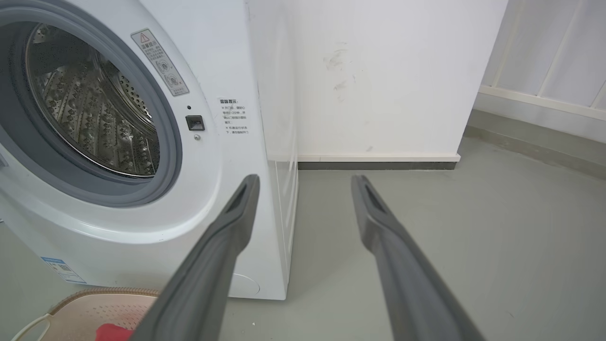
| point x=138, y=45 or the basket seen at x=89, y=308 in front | Point x=138, y=45. |
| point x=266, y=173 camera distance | 35.1 centimeters. |
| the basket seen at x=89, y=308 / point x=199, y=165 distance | 42.8 centimeters. |
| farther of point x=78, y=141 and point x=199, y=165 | Point x=78, y=141. |
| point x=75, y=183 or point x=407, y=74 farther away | Point x=407, y=74. |
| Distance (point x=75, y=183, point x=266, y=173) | 38.5 centimeters. |
